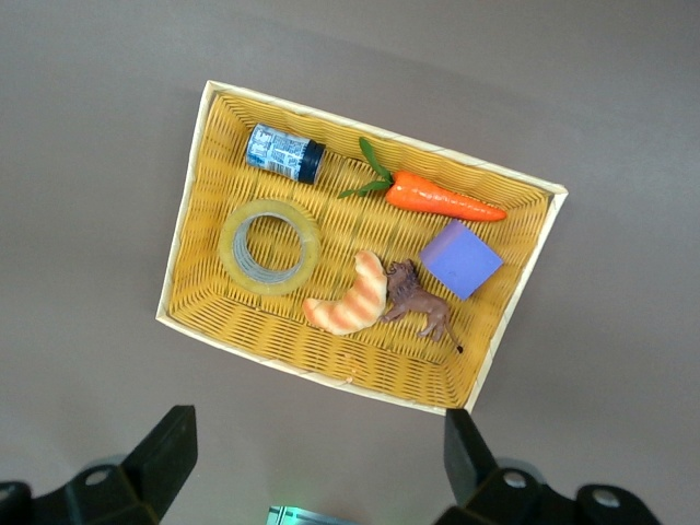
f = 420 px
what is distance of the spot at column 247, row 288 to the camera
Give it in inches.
19.2 inches
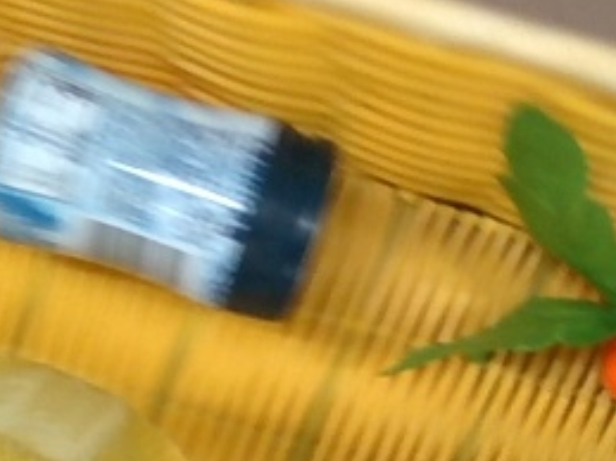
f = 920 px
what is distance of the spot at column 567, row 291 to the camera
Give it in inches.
10.2 inches
